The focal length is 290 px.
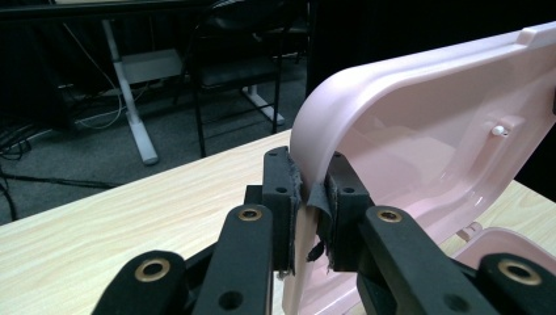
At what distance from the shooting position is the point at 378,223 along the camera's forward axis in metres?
0.067

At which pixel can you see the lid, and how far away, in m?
(425, 124), 0.175 m

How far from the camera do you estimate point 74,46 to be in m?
1.557

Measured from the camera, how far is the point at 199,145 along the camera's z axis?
1549mm

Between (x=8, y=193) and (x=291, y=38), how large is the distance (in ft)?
6.891

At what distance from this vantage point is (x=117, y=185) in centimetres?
128.7

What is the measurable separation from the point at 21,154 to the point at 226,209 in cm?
154.6

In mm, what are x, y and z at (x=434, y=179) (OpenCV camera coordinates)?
(122, 17, 220)

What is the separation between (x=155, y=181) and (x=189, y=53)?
819 mm

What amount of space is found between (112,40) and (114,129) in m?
0.520

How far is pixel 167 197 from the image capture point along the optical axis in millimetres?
415

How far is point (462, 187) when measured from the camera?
0.248m

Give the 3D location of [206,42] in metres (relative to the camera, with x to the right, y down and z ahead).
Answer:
(-0.282, -0.454, 1.121)

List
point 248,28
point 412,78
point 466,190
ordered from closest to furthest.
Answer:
point 412,78, point 466,190, point 248,28

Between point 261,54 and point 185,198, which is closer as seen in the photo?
point 185,198

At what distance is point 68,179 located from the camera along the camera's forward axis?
129.8 cm

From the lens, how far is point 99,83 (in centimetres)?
174.7

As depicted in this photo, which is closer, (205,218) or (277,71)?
(205,218)
